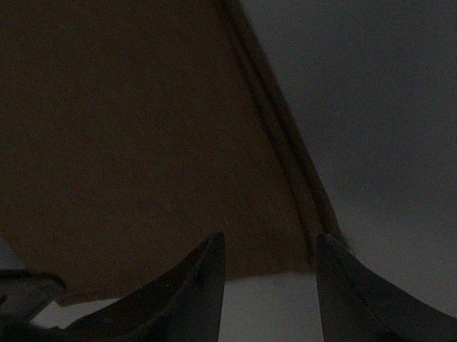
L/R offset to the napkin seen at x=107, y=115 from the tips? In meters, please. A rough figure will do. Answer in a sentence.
The left/right gap between the gripper fingers and the napkin seen at x=107, y=115 measures 0.08 metres to the left.
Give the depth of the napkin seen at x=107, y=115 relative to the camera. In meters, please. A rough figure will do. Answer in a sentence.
From the look of it, the napkin seen at x=107, y=115 is 0.22 metres from the camera.
